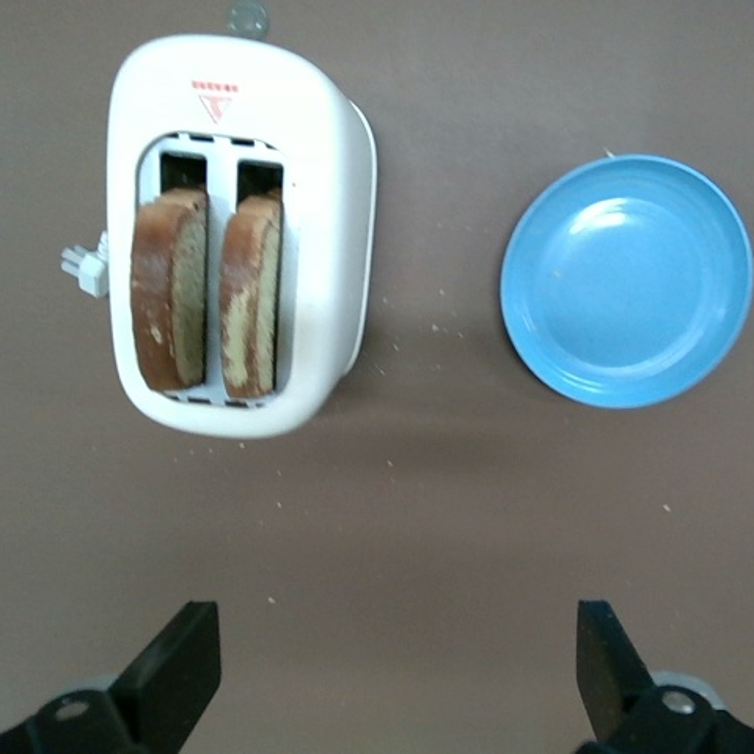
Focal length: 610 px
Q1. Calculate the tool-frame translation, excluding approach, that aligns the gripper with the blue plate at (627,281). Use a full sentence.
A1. Move the gripper 6.4 inches to the right and 4.6 inches up.

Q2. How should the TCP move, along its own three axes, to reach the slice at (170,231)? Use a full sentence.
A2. Move 4.6 inches to the left, 4.9 inches up and 5.3 inches forward.

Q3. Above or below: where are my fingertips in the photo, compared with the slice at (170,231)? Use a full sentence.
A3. The fingertips appear below the slice at (170,231) in the photo.

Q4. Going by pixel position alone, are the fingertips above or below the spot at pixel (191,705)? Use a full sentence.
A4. The fingertips appear above the spot at pixel (191,705) in the picture.

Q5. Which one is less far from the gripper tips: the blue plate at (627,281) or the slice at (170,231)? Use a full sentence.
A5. Considering the blue plate and the slice at (170,231), the one nearest the gripper tips turns out to be the slice.

